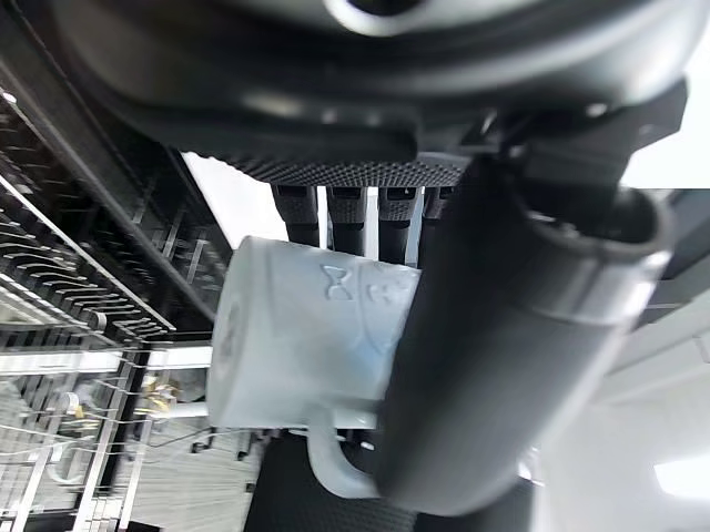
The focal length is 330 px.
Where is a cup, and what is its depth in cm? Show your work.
Location: (306, 345)
Edge pixels: (290, 427), (327, 250)
Span in pixels = sqrt((327 - 290)^2 + (427 - 250)^2) = 181 px
Actual span ≈ 5.8 cm
Distance = focal length * actual span / span in pixels = 330 * 5.8 / 181 = 10.6 cm
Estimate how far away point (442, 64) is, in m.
0.04
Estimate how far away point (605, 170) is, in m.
0.05
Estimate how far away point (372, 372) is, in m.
0.10
